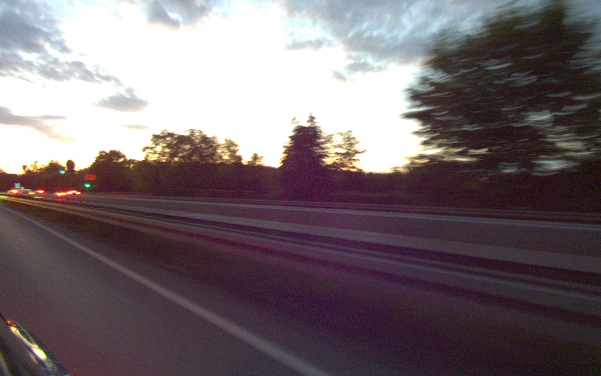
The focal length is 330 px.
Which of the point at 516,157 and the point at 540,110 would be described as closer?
the point at 540,110

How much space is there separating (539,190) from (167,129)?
189 ft

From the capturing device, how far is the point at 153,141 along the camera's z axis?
60.6 m

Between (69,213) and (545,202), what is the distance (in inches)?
934

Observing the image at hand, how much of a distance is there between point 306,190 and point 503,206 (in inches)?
910

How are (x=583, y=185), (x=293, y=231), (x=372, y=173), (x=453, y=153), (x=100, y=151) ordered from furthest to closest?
(x=100, y=151)
(x=372, y=173)
(x=453, y=153)
(x=583, y=185)
(x=293, y=231)

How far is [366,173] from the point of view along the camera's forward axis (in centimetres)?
4556

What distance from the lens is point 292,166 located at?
38015 mm

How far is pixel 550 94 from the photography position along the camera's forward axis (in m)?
16.8

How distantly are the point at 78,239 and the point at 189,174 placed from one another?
161 ft

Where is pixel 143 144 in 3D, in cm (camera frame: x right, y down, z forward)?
(-2887, -773, 6119)

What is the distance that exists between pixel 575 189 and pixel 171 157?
176 ft

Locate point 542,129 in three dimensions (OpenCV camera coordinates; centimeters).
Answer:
(1271, -299, 1746)

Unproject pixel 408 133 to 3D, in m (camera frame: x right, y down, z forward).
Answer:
(7.55, -3.69, 23.25)

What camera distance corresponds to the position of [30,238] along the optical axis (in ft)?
31.9

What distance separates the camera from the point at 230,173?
52565 millimetres

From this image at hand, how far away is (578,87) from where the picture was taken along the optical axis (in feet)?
50.8

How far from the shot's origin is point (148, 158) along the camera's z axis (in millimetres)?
61064

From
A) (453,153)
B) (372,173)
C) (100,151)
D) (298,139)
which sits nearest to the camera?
(453,153)

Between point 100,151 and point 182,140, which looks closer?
point 182,140

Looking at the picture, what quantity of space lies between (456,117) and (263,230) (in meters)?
12.7

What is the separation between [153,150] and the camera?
60294 mm

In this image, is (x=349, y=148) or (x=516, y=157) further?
(x=349, y=148)
